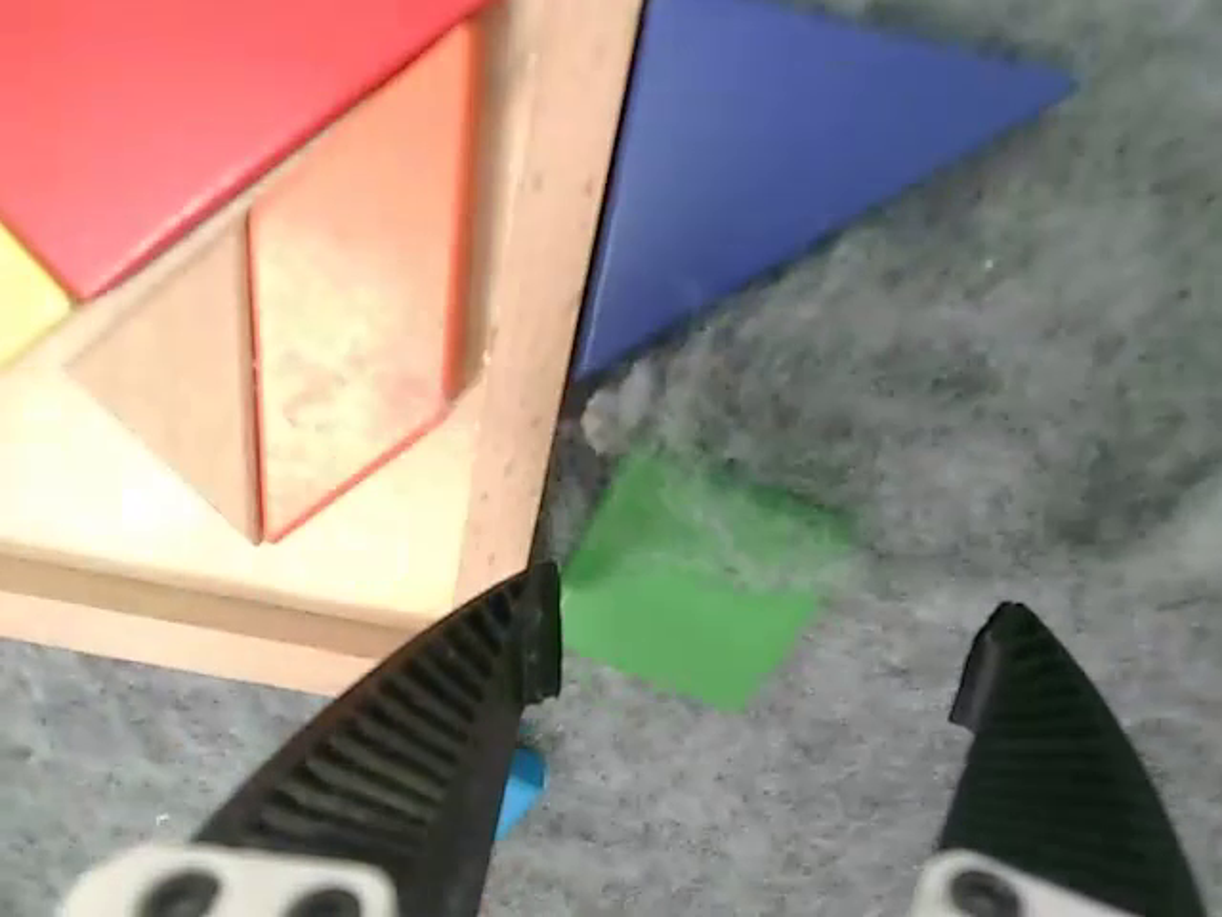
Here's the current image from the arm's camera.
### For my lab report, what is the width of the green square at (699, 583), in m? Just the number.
0.037

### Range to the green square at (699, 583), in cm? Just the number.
13.0

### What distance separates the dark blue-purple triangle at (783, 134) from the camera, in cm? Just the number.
10.1

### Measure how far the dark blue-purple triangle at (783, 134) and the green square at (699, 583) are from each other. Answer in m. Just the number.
0.064

